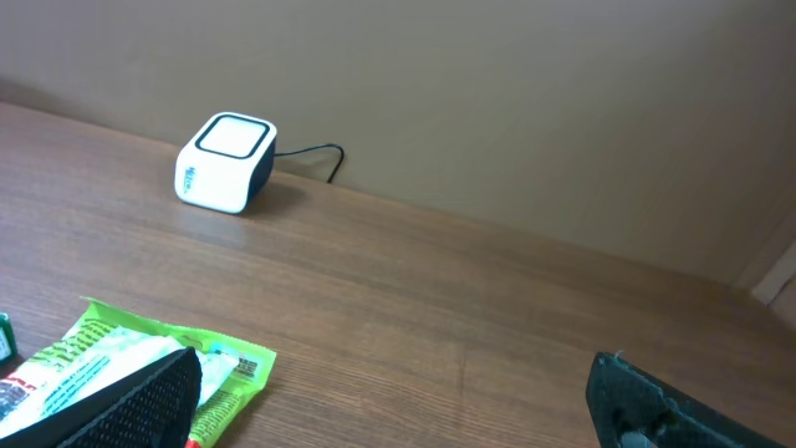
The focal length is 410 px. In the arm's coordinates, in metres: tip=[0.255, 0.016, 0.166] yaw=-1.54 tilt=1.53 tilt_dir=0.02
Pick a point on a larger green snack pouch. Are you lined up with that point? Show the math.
Larger green snack pouch: pixel (87, 361)
Going straight down, the gripper lands: below the picture
Offset right in the picture: about -0.152 m
Offset up in the picture: about 0.102 m
Picture right, in the arm's axes = (cos(yaw), sin(yaw)) = (cos(-1.54), sin(-1.54)) = (0.031, -1.000)
Picture up, in the arm's axes = (-sin(yaw), cos(yaw)) = (1.000, 0.031)
Move = offset right * picture right + offset up * picture up = -0.152 * (0.031, -1.000) + 0.102 * (1.000, 0.031) = (0.097, 0.155) m
Goal = tip + move = (0.255, 0.016) + (0.097, 0.155) = (0.352, 0.171) m
Distance to move = sqrt(0.097^2 + 0.155^2) = 0.183 m
Lined up (within 0.02 m)? 0.183 >= 0.02, so no
